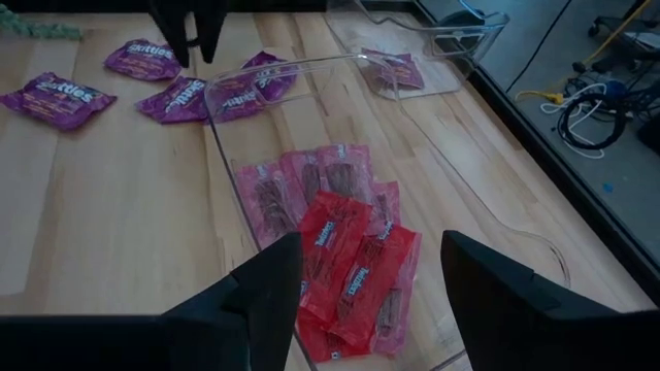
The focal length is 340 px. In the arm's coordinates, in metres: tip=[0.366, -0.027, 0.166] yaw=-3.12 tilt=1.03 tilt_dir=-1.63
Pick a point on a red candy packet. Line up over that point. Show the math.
Red candy packet: at (335, 221)
Spot straight below the gripper: (318, 358)
Offset right in the image ≈ 0.011 m
Offset up in the image ≈ 0.108 m
Image right, in the arm's axes = (cos(yaw), sin(yaw)) = (cos(-3.12), sin(-3.12)) = (-1.000, -0.022)
Image up, in the arm's axes = (-sin(yaw), cos(yaw)) = (0.022, -1.000)
Move = offset right × image right + offset up × image up = 0.011 × (-1.000, -0.022) + 0.108 × (0.022, -1.000) = (-0.009, -0.108) m
Target = tip + move = (0.366, -0.027) + (-0.009, -0.108) = (0.357, -0.135) m
Distance to move = √((-0.009)² + (-0.108)²) = 0.108 m
Already lined up (within 0.02 m)? 0.108 ≥ 0.02, so no
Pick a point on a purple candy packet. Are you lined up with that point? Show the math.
Purple candy packet: at (175, 106)
Spot straight below the gripper: (318, 358)
Offset right in the image ≈ -0.169 m
Offset up in the image ≈ 0.252 m
Image right, in the arm's axes = (cos(yaw), sin(yaw)) = (cos(-3.12), sin(-3.12)) = (-1.000, -0.022)
Image up, in the arm's axes = (-sin(yaw), cos(yaw)) = (0.022, -1.000)
Move = offset right × image right + offset up × image up = -0.169 × (-1.000, -0.022) + 0.252 × (0.022, -1.000) = (0.175, -0.248) m
Target = tip + move = (0.366, -0.027) + (0.175, -0.248) = (0.541, -0.275) m
Distance to move = √(0.175² + (-0.248)²) = 0.304 m
Lined up (within 0.02 m)? 0.304 ≥ 0.02, so no
